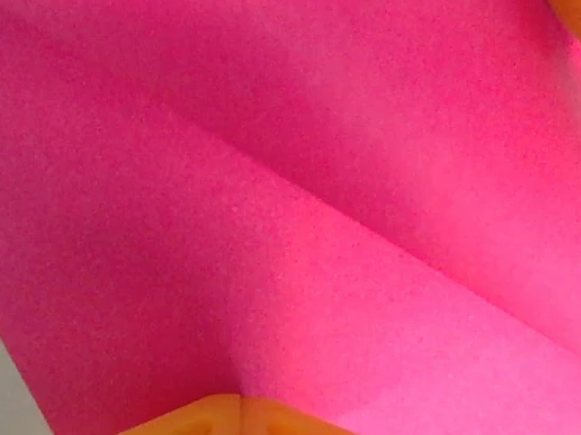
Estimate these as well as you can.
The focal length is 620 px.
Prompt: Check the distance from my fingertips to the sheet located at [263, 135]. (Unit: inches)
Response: The sheet located at [263, 135] is 1.8 inches away.

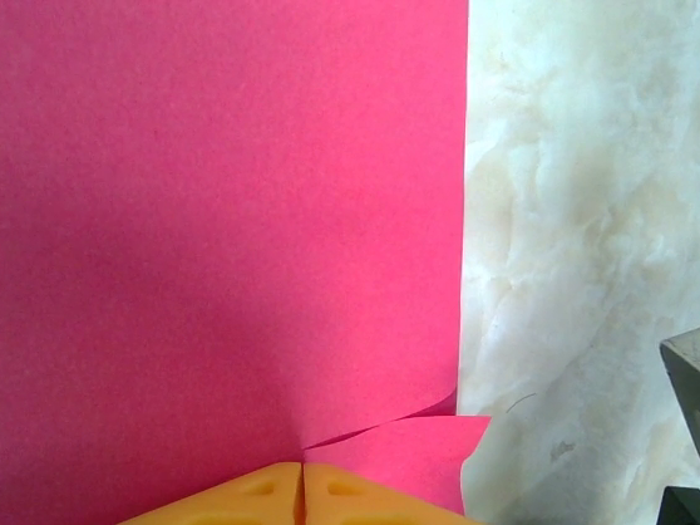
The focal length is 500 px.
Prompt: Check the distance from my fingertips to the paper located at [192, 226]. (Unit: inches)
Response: The paper located at [192, 226] is 2.1 inches away.

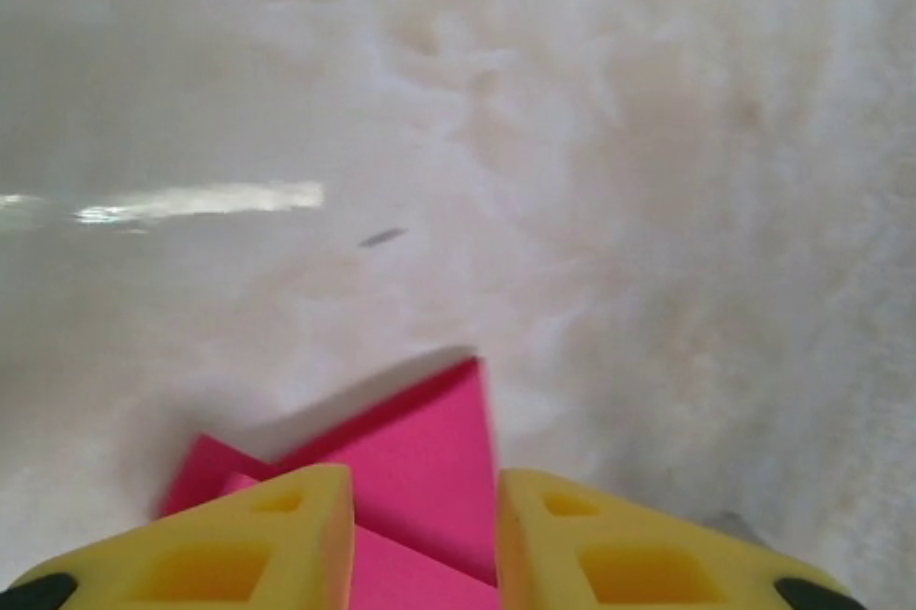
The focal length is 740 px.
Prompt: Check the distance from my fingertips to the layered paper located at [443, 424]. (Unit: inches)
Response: The layered paper located at [443, 424] is 2.7 inches away.

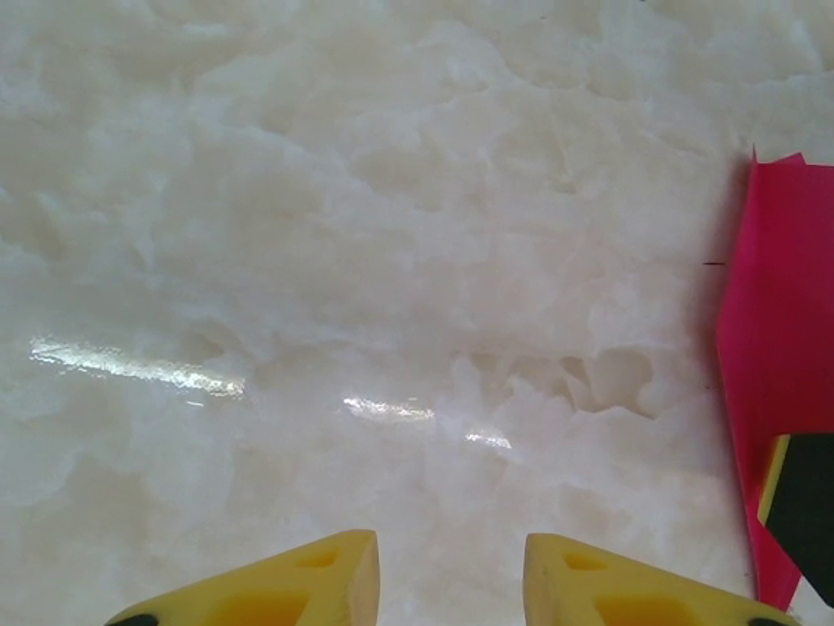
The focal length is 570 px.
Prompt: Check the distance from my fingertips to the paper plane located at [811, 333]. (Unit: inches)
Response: The paper plane located at [811, 333] is 8.8 inches away.

